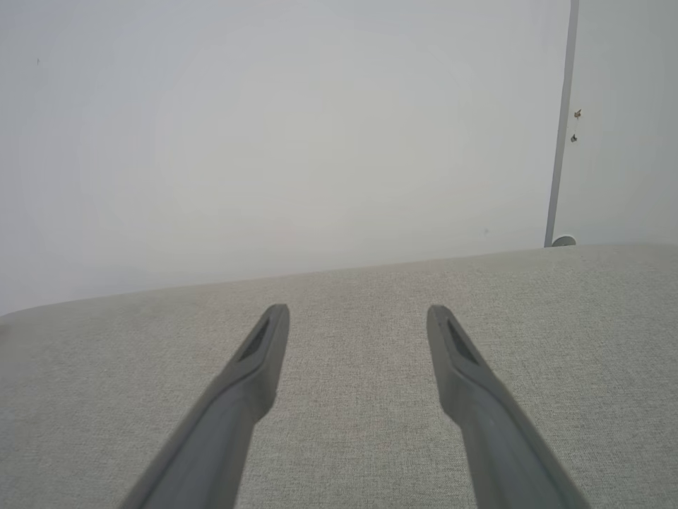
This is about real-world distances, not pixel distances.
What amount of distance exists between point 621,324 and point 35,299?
1.032 m

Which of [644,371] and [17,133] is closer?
[644,371]

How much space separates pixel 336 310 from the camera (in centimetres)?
36.9

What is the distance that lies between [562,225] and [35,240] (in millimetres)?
1022

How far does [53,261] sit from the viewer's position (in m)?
0.717

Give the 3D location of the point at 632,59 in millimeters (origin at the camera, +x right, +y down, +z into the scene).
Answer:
(456, -304, 510)

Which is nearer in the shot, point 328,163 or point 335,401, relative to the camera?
point 335,401

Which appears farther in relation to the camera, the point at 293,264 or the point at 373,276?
the point at 293,264

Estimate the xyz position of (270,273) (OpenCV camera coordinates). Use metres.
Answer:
(-0.127, 0.037, 0.669)

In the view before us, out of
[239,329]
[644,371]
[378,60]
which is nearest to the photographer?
[644,371]

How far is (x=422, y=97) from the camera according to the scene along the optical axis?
50.3cm

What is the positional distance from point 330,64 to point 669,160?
0.604 metres

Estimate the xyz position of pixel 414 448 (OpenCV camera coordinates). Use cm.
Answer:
(4.9, 12.6, 22.5)

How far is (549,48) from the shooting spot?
0.459 metres

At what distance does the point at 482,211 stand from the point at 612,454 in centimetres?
42.3

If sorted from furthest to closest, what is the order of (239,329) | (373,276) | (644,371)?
1. (373,276)
2. (239,329)
3. (644,371)

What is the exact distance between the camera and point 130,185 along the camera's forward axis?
0.614 meters

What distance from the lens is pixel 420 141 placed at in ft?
1.742

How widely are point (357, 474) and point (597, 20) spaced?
65.9 centimetres

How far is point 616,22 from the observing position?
48.5 cm

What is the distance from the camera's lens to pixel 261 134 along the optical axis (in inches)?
21.66

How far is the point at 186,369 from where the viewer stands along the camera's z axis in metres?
0.330

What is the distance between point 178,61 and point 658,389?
0.652 metres
